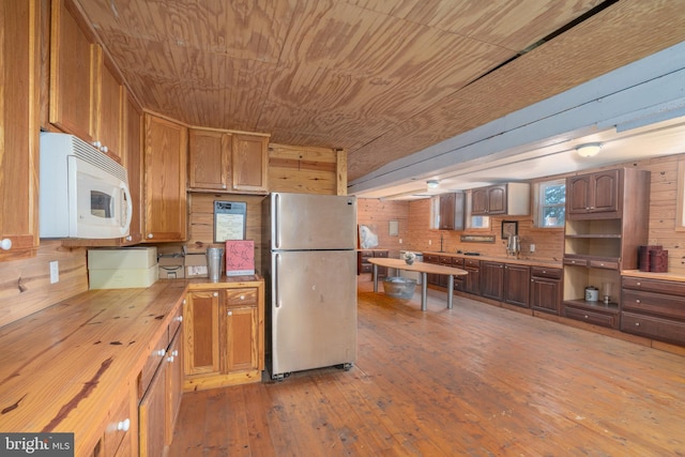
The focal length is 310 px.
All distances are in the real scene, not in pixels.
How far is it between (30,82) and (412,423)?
8.75 ft

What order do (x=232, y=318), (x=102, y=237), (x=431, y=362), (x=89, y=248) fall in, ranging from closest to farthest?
1. (x=102, y=237)
2. (x=89, y=248)
3. (x=232, y=318)
4. (x=431, y=362)

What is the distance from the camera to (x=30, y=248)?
989mm

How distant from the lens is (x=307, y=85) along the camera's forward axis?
207cm

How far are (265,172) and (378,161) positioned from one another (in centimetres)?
197

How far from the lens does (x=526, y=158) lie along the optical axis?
4.12 m

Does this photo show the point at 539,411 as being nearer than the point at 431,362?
Yes

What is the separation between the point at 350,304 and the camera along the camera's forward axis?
9.95ft

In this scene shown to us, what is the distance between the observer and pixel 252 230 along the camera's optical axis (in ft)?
11.0

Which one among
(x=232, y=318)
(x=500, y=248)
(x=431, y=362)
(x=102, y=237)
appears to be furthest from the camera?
(x=500, y=248)

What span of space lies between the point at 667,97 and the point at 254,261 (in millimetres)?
3391

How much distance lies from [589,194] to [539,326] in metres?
1.99

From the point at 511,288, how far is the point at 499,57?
4717mm

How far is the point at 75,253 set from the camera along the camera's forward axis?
2.06 metres

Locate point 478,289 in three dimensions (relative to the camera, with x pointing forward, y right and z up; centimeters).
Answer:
(614, 267, -119)

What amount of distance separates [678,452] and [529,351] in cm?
164

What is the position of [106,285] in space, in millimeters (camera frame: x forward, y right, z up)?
(2291, -1720, -413)

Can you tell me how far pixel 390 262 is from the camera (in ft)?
20.9

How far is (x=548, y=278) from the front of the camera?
488 centimetres

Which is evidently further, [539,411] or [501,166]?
[501,166]

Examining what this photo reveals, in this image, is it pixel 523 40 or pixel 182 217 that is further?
pixel 182 217

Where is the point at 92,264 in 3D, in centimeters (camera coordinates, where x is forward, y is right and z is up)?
(223, -178, -26)

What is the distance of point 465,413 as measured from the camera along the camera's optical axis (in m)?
2.34
